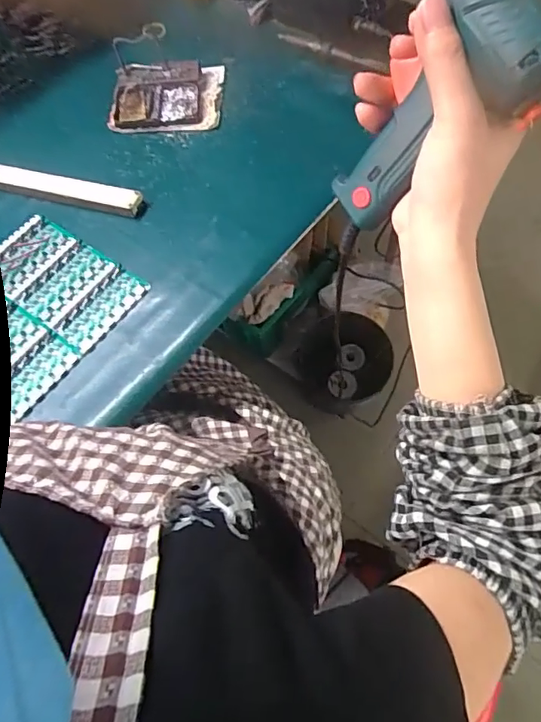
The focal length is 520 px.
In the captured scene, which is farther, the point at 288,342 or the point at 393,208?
the point at 288,342

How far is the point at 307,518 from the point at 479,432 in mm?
222

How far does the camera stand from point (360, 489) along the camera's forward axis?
1.159 m

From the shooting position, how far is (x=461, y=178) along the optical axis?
0.252 metres

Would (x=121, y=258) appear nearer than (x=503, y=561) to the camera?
No

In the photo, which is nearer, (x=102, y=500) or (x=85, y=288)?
(x=102, y=500)

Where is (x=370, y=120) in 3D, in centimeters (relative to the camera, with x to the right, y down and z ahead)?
(6.0, -14.4, 29.9)

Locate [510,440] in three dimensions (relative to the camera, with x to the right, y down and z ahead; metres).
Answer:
(0.130, 0.043, 0.276)

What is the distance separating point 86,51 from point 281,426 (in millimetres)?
609

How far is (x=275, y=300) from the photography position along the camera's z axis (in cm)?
112.1

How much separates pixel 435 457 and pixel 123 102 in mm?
623

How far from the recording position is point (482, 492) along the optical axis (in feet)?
0.958

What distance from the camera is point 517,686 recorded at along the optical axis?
0.959 meters

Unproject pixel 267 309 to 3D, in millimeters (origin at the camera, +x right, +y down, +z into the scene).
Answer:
(-5, -114, 1126)

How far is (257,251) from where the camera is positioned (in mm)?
580

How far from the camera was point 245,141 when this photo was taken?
2.135 ft

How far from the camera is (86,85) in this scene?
0.751 meters

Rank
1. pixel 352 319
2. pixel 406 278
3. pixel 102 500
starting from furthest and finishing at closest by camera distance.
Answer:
pixel 352 319 > pixel 406 278 > pixel 102 500

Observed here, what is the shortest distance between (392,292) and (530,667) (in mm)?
783

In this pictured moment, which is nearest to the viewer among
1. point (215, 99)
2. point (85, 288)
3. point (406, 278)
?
point (406, 278)

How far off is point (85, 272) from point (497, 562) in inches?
19.20

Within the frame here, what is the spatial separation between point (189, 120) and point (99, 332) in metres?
0.312

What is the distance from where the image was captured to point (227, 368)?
0.707 metres
